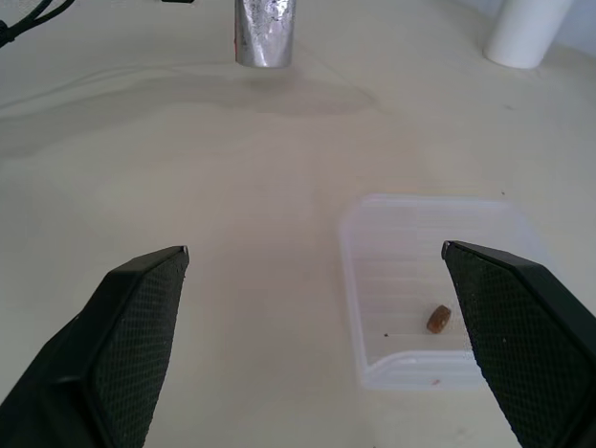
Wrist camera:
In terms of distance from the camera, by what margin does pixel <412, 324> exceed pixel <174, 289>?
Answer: It's 112 mm deeper.
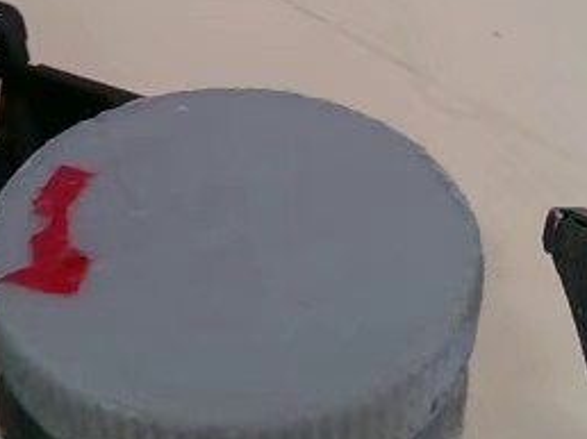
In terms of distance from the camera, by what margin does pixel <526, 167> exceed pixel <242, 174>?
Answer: It's 197 mm deeper.
